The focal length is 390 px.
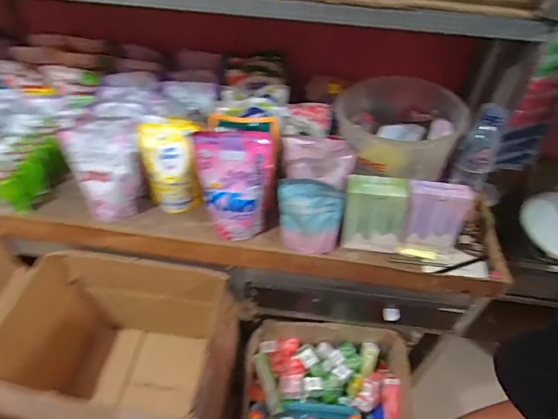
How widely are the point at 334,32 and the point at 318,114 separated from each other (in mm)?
204

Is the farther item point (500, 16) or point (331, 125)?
point (331, 125)

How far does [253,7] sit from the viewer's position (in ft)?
2.090

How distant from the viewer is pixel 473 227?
34.01 inches

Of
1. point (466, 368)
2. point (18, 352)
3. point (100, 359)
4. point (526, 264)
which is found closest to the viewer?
point (18, 352)

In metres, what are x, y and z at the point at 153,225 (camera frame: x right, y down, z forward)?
(-0.259, 0.034, 0.811)

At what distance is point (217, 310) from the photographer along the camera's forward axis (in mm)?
840

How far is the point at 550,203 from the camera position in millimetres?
1085

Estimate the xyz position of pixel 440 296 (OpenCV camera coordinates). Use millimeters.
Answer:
(326, 175, 796)

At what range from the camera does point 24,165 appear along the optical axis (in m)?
0.841

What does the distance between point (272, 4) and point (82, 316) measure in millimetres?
806

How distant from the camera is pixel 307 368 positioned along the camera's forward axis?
95.3 centimetres

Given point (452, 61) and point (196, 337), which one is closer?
point (452, 61)

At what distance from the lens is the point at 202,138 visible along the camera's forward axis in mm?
719

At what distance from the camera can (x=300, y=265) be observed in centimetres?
78.6

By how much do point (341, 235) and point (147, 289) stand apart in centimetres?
44.5

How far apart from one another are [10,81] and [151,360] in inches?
29.68

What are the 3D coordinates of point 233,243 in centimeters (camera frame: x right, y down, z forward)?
(-8.9, 6.7, 76.9)

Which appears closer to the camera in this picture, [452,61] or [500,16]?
[500,16]

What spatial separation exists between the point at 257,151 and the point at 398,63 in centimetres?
34.1

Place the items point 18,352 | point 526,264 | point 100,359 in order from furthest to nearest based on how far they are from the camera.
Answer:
point 526,264 > point 100,359 > point 18,352

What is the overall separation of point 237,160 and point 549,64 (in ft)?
2.316

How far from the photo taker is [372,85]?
0.919m
